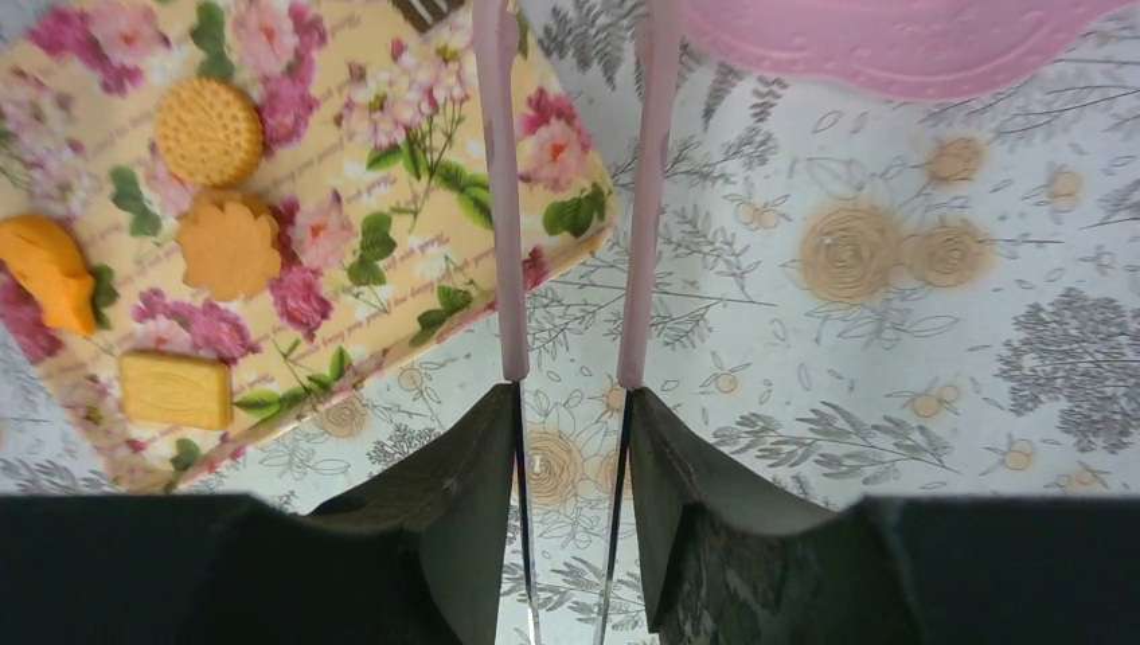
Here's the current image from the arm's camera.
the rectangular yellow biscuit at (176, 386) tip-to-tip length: 5.8 centimeters
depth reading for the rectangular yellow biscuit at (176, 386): 28.7 centimeters
